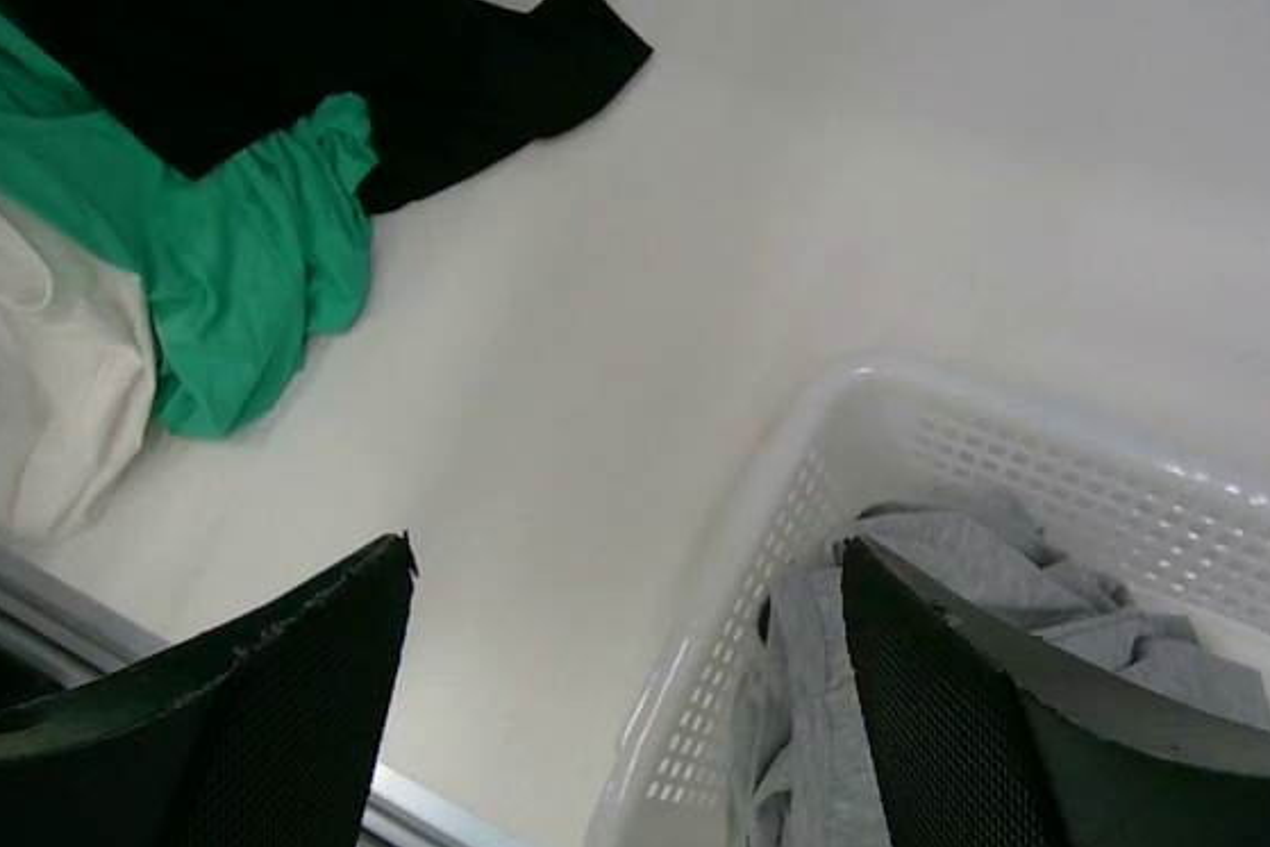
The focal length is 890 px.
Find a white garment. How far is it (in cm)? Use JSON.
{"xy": [44, 378], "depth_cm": 53.8}
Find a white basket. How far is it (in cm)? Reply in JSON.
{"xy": [1196, 532], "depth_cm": 35.8}
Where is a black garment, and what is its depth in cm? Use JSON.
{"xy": [212, 3], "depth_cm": 54.1}
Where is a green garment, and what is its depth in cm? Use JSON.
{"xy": [251, 257], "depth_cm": 54.3}
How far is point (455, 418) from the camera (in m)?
0.536
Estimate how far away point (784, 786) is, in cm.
32.0
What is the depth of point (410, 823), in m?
0.464
